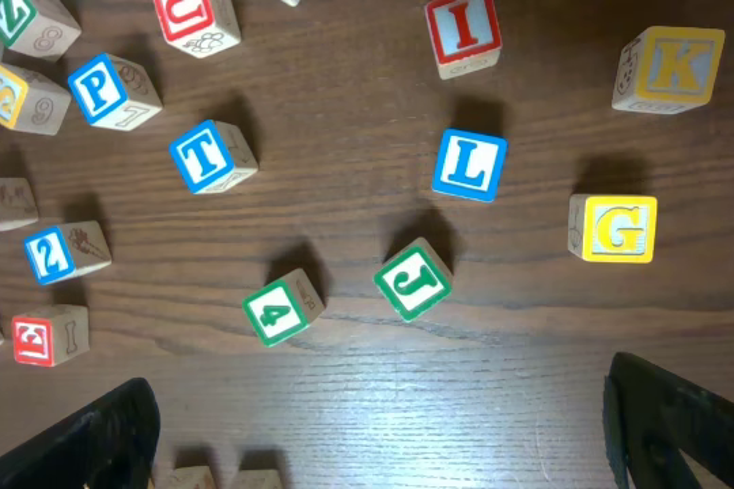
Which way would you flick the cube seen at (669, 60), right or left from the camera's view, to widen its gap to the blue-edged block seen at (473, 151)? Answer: right
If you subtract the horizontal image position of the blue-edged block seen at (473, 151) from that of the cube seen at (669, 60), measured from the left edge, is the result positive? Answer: yes
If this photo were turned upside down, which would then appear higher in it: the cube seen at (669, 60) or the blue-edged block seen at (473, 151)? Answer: the blue-edged block
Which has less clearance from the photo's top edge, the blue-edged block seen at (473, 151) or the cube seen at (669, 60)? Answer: the cube
